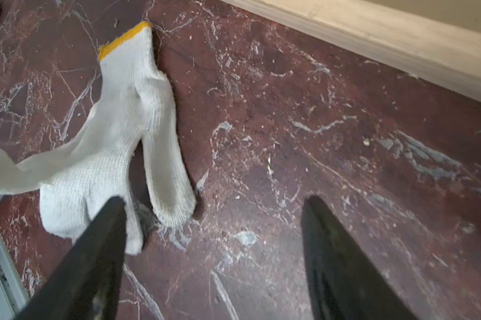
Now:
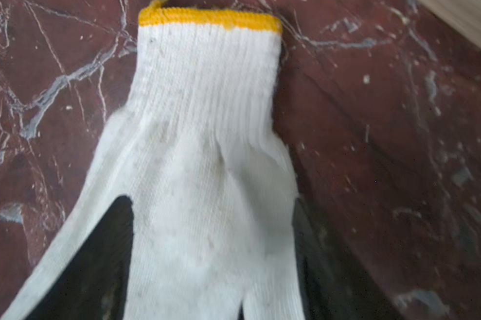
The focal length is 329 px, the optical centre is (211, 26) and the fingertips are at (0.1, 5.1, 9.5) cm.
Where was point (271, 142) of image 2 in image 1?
[156, 74]
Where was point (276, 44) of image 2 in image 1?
[147, 36]
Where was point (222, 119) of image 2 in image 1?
[134, 75]
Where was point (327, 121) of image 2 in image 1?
[179, 64]
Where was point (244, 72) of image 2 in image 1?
[138, 54]
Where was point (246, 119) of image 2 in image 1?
[143, 69]
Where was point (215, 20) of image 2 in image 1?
[126, 38]
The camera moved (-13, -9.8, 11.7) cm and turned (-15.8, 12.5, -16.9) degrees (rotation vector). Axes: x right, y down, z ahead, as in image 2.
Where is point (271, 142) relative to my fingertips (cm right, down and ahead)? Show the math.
In image 1: (156, 74)
Lens distortion: small
With the camera's turn undone = (156, 74) rotated by (15.8, -12.5, 16.9) degrees = (79, -47)
Shift in x = 79 - 271 = -192 px
Pixels from centre = 79 - 211 = -132 px
Depth = (focal length × move right - pixels from centre × move ahead) / shift = (329 × (-13) - (-132) × 11.7) / (-192) = (-4277 - (-1544.4)) / (-192) = -2732.6 / (-192) = 14.2 cm
Right of the camera ≈ 2.6 cm
Down from the camera ≈ 4.7 cm
From the fingertips = (right, down, depth) - fingertips = (2.6, 4.7, 14.2) - (0.1, 5.1, 9.5) = (2.5, -0.4, 4.7) cm
Between the fingers? no
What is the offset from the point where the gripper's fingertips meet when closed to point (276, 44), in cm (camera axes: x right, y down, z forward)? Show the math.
In image 1: (147, 36)
Lens distortion: small
With the camera's turn undone = (147, 36) rotated by (15.8, -12.5, 16.9) degrees = (78, -91)
Shift in x = 78 - 276 = -198 px
Pixels from centre = 78 - 211 = -133 px
Depth = (focal length × move right - pixels from centre × move ahead) / shift = (329 × (-13) - (-133) × 11.7) / (-198) = (-4277 - (-1556.1)) / (-198) = -2720.9 / (-198) = 13.7 cm
Right of the camera = (x - centre x) × depth / focal length = (276 - 211) × 13.7 / 329 = 2.7 cm
Down from the camera = (y - centre y) × depth / focal length = (44 - 26) × 13.7 / 329 = 0.7 cm
From the fingertips = (right, down, depth) - fingertips = (2.7, 0.7, 13.7) - (0.1, 5.1, 9.5) = (2.6, -4.4, 4.2) cm
Between the fingers? no
